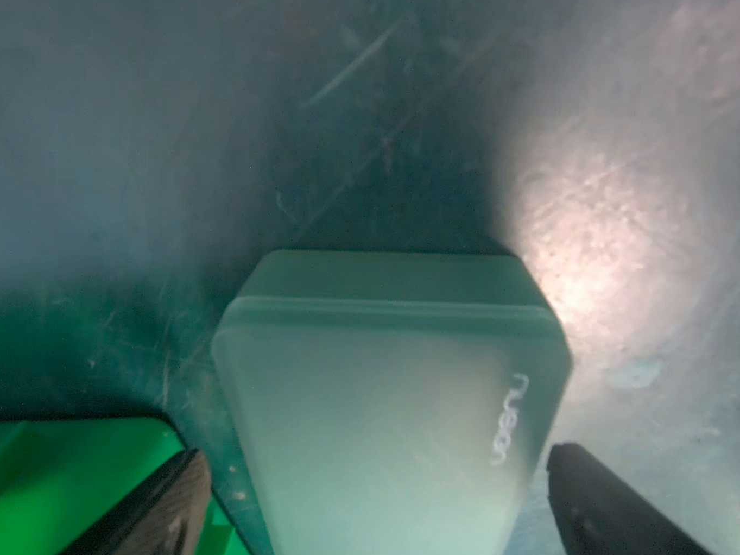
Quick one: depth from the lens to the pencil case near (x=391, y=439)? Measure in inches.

I'd say 3.2 in.

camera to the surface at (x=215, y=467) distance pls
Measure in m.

About 0.141 m.

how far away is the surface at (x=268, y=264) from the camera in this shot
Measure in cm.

About 8.2 cm.

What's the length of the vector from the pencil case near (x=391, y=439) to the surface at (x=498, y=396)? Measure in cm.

Around 2.5 cm.

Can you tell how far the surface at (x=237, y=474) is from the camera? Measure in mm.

It's about 143 mm away.

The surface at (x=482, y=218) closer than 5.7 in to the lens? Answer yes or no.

yes

